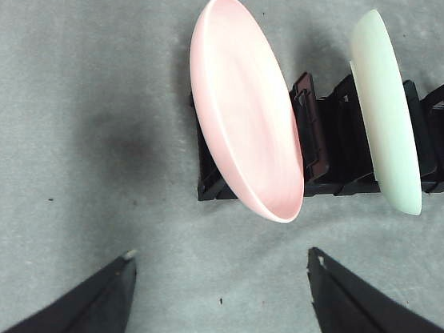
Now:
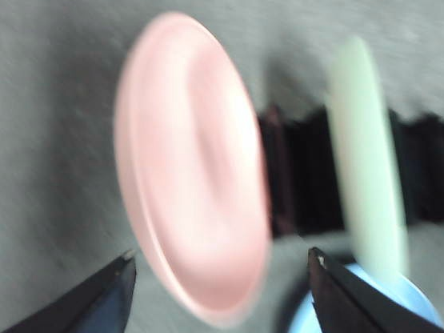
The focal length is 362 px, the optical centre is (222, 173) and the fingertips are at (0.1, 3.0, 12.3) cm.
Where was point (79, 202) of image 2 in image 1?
[149, 157]
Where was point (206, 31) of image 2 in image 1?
[247, 11]
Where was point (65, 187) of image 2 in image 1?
[138, 145]
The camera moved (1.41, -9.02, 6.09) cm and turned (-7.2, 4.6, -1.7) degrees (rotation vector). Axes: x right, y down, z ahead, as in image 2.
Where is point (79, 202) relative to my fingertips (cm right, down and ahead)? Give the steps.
Match in image 1: (149, 157)
Lens distortion: small
With the camera's turn undone = (149, 157) rotated by (7.2, -4.6, 1.7) degrees = (118, 107)
Shift in y = 107 − 202 = -95 px
Pixels from centre = 107 − 173 = -66 px
Depth = (focal length × move down − pixels from centre × move ahead) ÷ shift = (362 × (-9.02) − (-66) × 6.09) ÷ (-95) = (-3265.24 − (-401.94)) ÷ (-95) = -2863.3 ÷ (-95) = 30.1 cm
Right of the camera = (x − centre x) × depth ÷ focal length = (79 − 222) × 30.1 ÷ 362 = -11.9 cm
Down from the camera = (y − centre y) × depth ÷ focal length = (202 − 173) × 30.1 ÷ 362 = 2.4 cm
Offset = (right, down, depth) − fingertips = (-11.9, 2.4, 30.1) − (0.1, 3.0, 12.3) = (-12.0, -0.6, 17.8) cm
Would the fingertips close on that exact spot? no
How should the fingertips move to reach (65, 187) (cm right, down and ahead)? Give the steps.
Match in image 1: (138, 145)
Lens distortion: small
With the camera's turn undone = (138, 145) rotated by (7.2, -4.6, 1.7) degrees = (106, 94)
Shift in y = 94 − 187 = -93 px
Pixels from centre = 94 − 173 = -79 px
Depth = (focal length × move down − pixels from centre × move ahead) ÷ shift = (362 × (-9.02) − (-79) × 6.09) ÷ (-93) = (-3265.24 − (-481.11)) ÷ (-93) = -2784.13 ÷ (-93) = 29.9 cm
Right of the camera = (x − centre x) × depth ÷ focal length = (65 − 222) × 29.9 ÷ 362 = -13.0 cm
Down from the camera = (y − centre y) × depth ÷ focal length = (187 − 173) × 29.9 ÷ 362 = 1.2 cm
Offset = (right, down, depth) − fingertips = (-13.0, 1.2, 29.9) − (0.1, 3.0, 12.3) = (-13.1, -1.8, 17.6) cm
Would the fingertips close on that exact spot? no
